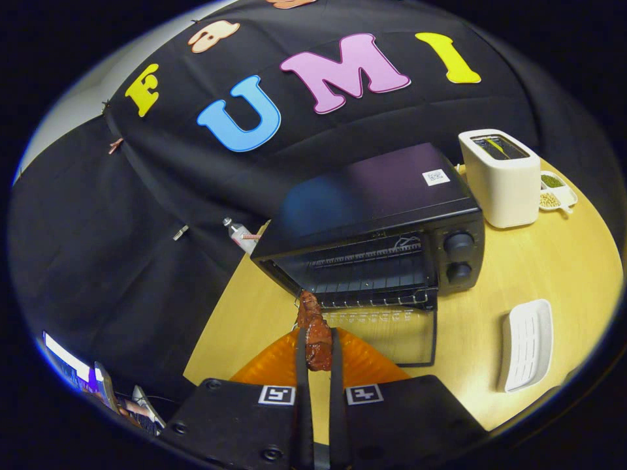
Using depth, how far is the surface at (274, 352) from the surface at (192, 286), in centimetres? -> roughly 102.6 cm
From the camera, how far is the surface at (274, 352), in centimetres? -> roughly 9.6 cm
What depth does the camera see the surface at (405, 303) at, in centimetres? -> roughly 29.4 cm
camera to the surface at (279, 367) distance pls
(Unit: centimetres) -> roughly 8.1 cm
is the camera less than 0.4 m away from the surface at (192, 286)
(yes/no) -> no
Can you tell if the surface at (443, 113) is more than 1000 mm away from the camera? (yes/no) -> no
